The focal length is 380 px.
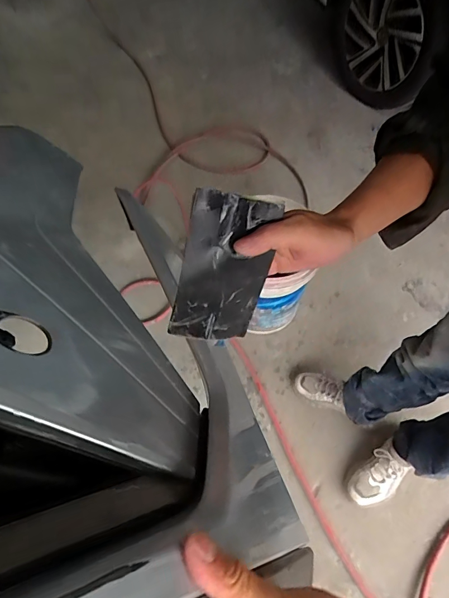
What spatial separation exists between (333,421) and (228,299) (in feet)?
2.98

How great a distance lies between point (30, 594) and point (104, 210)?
151.3cm

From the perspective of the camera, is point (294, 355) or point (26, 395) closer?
point (26, 395)

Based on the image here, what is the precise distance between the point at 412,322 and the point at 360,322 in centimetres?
16.9

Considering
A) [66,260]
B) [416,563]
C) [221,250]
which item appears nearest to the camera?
[221,250]

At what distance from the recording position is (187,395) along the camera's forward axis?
0.37m

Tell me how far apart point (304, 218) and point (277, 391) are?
3.073ft

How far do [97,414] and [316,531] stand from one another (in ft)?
3.19

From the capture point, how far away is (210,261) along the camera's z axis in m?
0.32

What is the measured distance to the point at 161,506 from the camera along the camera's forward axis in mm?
250

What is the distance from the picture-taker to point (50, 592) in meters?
0.15

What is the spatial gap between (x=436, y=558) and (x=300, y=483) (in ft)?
1.20

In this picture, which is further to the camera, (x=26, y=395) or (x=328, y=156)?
(x=328, y=156)

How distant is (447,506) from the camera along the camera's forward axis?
3.315 ft

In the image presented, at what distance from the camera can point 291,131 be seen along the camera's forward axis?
1.74 m

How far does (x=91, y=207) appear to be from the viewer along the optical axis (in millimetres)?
1485

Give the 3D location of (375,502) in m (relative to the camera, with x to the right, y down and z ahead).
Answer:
(0.390, 0.529, 0.992)

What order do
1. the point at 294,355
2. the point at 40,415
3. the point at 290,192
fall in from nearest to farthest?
the point at 40,415 < the point at 294,355 < the point at 290,192

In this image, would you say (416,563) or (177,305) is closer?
(177,305)

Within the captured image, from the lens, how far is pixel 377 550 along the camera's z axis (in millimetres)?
967

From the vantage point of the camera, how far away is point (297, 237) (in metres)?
0.31

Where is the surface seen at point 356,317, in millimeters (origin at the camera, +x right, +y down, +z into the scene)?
(443, 61, 1289)

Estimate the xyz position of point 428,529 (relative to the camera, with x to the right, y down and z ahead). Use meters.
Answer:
(0.525, 0.592, 0.984)
